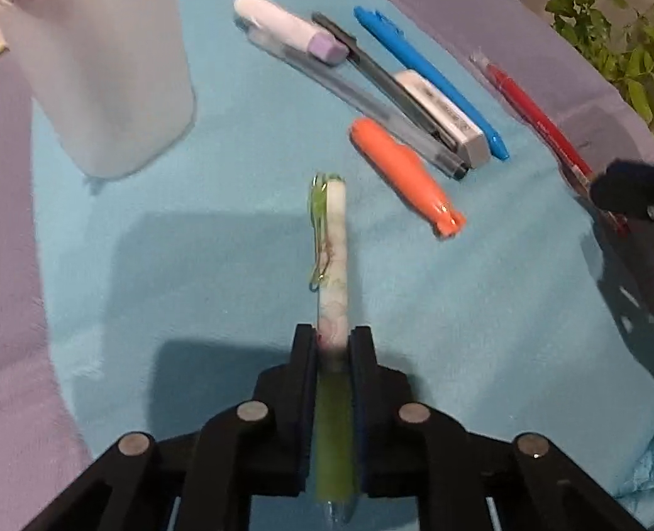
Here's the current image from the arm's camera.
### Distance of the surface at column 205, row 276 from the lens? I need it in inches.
5.4 inches.

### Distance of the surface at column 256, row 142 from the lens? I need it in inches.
6.4 inches.

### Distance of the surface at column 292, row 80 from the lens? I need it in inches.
7.2 inches.

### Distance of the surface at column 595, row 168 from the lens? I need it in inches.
7.1 inches.

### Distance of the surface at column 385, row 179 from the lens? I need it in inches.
6.4 inches.

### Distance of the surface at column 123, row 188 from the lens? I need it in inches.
5.9 inches.

